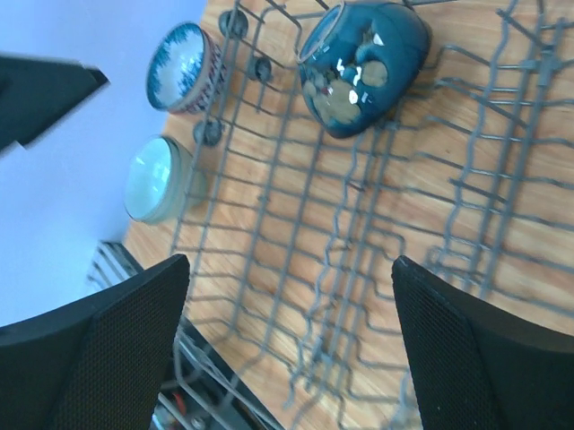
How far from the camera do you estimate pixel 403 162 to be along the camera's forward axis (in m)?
0.35

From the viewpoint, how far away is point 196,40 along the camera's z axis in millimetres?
517

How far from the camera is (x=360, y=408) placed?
0.35 metres

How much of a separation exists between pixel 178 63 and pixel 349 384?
0.47m

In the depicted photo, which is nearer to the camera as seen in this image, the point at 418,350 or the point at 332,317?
the point at 418,350

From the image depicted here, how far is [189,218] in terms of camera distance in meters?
0.55

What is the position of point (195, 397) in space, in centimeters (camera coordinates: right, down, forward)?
(-11.4, 22.9, 48.8)

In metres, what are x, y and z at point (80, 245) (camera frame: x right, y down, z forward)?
(-0.370, 0.054, 0.707)

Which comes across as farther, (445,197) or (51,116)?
(445,197)

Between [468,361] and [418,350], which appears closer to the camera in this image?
[468,361]

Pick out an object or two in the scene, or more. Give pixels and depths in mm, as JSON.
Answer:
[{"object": "blue-and-white bowl", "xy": [181, 55], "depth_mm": 542}]

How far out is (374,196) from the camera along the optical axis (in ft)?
1.20

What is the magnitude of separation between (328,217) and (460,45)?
20.0 cm

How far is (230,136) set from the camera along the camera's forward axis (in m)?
0.44

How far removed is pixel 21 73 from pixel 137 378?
0.562 ft

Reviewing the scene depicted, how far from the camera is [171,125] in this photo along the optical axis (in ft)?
2.05

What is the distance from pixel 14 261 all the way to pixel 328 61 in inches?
24.50

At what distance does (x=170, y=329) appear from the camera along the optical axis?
0.427 feet
